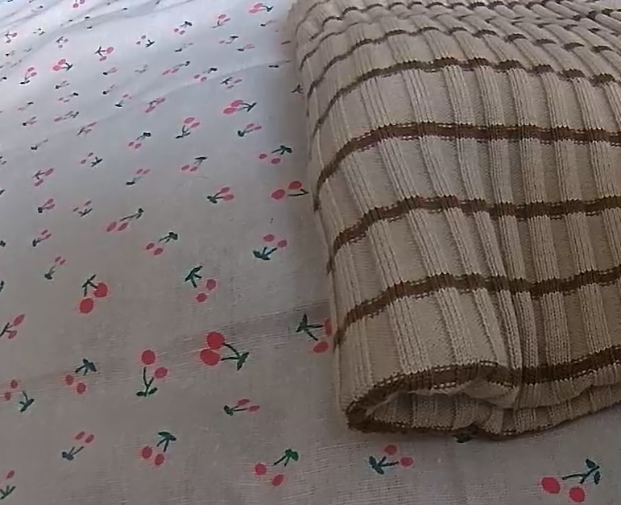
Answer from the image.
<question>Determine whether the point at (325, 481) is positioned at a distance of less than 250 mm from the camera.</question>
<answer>yes</answer>
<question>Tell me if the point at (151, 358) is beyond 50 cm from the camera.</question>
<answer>no</answer>
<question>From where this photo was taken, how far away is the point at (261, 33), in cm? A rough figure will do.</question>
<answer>38 cm</answer>
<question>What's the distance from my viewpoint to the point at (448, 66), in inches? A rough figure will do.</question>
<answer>8 in</answer>
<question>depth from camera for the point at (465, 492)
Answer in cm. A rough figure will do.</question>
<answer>15 cm</answer>
